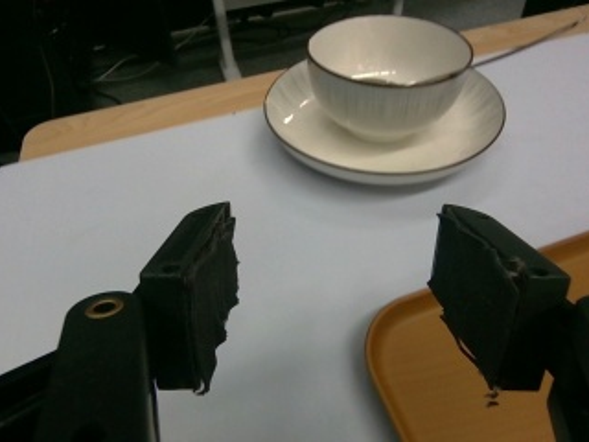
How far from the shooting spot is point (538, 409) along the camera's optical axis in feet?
0.593

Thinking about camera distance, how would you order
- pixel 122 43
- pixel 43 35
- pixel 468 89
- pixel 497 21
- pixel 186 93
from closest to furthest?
1. pixel 468 89
2. pixel 186 93
3. pixel 43 35
4. pixel 122 43
5. pixel 497 21

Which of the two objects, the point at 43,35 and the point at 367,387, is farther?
the point at 43,35

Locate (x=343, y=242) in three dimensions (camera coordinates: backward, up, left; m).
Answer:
(-0.258, -0.014, -0.032)

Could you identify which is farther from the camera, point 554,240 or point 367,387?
point 554,240

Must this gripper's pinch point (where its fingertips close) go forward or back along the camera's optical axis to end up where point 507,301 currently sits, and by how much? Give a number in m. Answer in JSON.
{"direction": "back", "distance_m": 0.039}

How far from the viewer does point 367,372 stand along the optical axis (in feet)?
0.653

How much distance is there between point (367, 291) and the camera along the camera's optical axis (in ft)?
0.761

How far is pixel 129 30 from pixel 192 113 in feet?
4.898

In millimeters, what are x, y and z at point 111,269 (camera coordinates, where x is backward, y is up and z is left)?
(-255, -31, 117)

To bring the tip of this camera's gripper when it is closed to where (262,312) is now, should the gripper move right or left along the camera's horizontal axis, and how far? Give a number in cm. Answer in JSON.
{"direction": "left", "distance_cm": 2.9}

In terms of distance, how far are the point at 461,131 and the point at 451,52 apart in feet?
0.194

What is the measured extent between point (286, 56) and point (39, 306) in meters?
1.728

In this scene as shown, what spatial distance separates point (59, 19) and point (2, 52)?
18.13 inches

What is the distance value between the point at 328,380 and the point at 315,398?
1.1 cm

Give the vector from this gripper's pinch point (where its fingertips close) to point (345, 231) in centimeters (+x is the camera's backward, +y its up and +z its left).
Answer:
(-15.1, 0.1, -2.3)

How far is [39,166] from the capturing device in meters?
0.330

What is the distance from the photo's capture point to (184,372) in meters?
0.077

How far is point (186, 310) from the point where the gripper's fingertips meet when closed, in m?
0.051

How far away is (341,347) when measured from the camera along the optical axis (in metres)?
0.210

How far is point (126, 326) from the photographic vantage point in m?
0.064

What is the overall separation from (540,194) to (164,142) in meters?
0.294

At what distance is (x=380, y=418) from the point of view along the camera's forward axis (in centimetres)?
18.5

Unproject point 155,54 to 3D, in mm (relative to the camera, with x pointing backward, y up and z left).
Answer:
(-1601, 668, 557)

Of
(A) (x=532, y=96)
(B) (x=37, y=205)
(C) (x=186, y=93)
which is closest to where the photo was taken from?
(B) (x=37, y=205)

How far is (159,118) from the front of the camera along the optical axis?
403 mm

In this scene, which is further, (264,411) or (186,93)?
(186,93)
